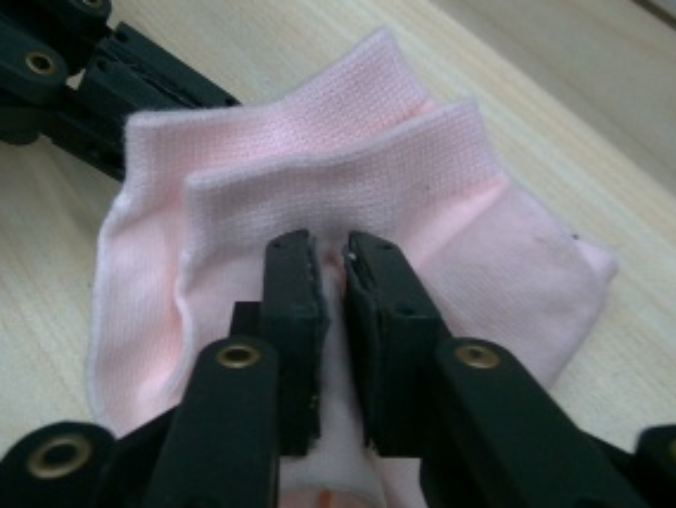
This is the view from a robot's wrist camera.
1. The point at column 662, row 131: more than 30 cm from the lens or not? Reply YES or NO.
NO
2. Distance from the point at column 404, row 10 to the point at column 126, row 471, in centimetres? Answer in a sentence.
The distance is about 14.7 cm.
3. Does the point at column 304, row 96 or the point at column 601, row 141 sit farther from the camera? Answer in a sentence.
The point at column 601, row 141 sits farther back.
4. How far does the camera sit from the point at column 202, row 324, in centimetres? Tell me briefly.
8.7 cm from the camera.
5. How far off is the point at column 217, row 62 from whoever took this picture, in centimetres? Tell me briefly.
Estimated at 14.8 cm.
